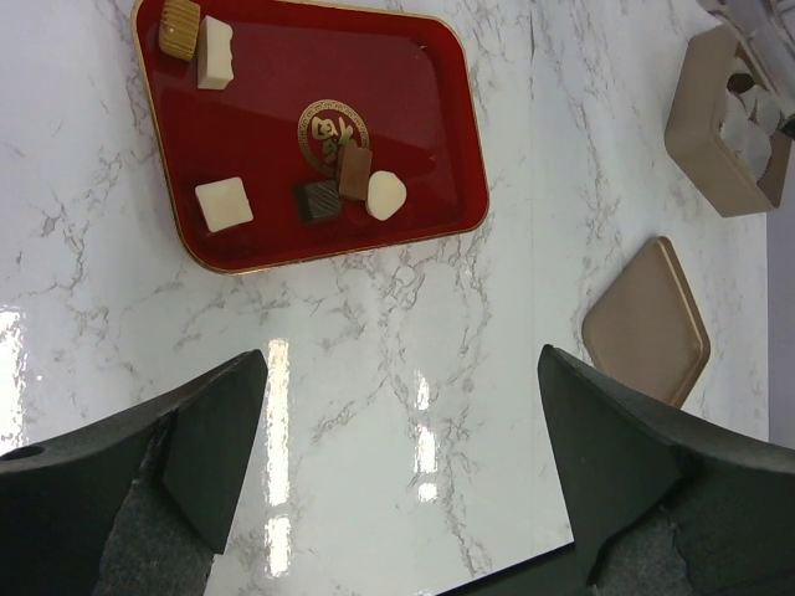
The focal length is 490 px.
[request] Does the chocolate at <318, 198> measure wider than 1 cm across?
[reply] Yep
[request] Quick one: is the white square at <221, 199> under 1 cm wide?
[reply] Nope
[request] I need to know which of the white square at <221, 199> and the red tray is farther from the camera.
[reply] The red tray
